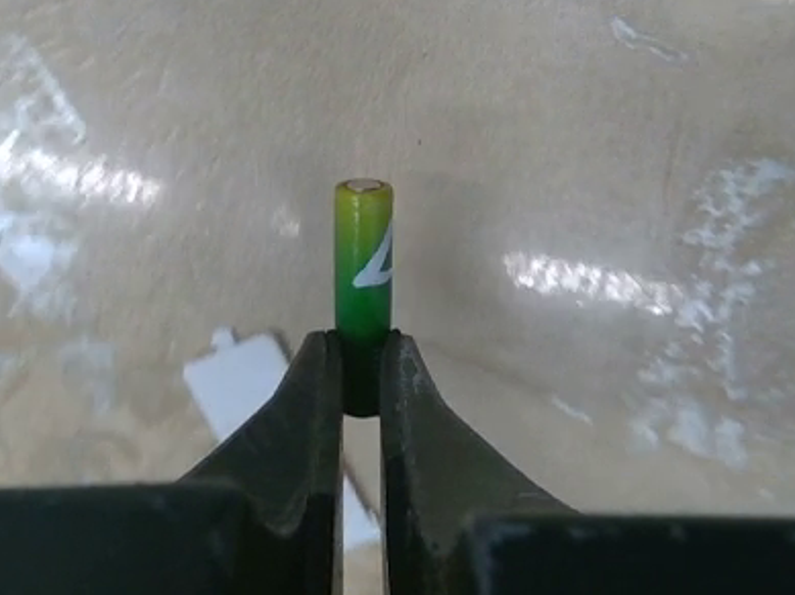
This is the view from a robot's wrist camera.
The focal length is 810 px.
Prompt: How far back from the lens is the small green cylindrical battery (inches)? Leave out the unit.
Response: 5.0

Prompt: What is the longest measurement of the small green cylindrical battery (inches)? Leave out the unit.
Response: 1.6

